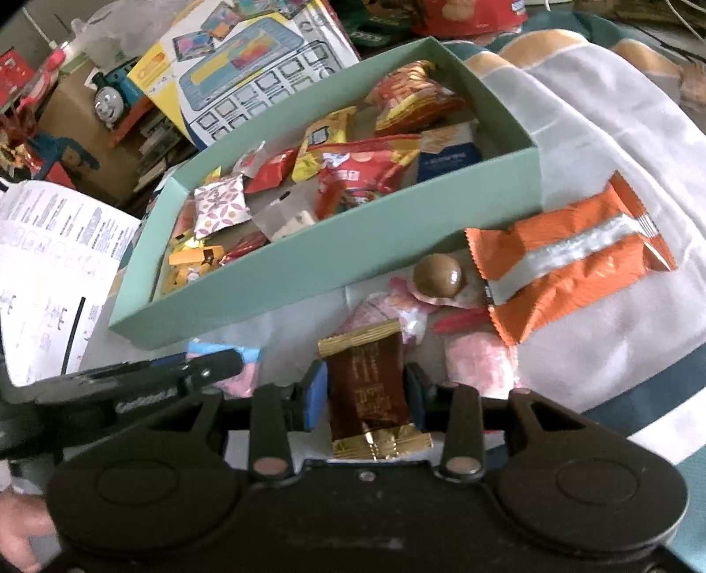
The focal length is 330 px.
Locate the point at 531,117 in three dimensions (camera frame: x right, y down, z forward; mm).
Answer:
(140, -147, 224)

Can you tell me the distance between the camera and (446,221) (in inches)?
6.85

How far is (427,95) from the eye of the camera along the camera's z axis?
0.756ft

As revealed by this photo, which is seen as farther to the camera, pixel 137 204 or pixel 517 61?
pixel 137 204

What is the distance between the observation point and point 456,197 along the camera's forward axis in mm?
160

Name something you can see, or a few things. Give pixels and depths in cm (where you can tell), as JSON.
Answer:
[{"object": "brown chocolate ball", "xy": [439, 277], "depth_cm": 17.3}, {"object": "orange packet", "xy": [569, 260], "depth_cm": 13.7}, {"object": "toy train", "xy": [110, 94]}, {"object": "white printed sheet", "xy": [48, 264]}, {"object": "box", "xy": [309, 269], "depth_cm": 20.1}]

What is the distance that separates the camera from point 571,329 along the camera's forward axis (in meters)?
0.141

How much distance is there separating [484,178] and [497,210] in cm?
2.7

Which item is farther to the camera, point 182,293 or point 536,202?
point 182,293

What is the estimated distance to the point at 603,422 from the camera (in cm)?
11.1

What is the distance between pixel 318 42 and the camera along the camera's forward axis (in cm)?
35.8

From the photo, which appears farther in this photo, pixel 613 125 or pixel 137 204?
pixel 137 204

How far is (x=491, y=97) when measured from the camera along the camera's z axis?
173mm

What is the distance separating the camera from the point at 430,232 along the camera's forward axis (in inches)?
7.13

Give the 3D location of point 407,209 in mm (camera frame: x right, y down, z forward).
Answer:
(21, -42, 165)

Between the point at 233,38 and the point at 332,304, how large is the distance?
0.413 meters

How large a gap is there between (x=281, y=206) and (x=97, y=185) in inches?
34.06

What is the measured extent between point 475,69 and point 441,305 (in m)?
0.289
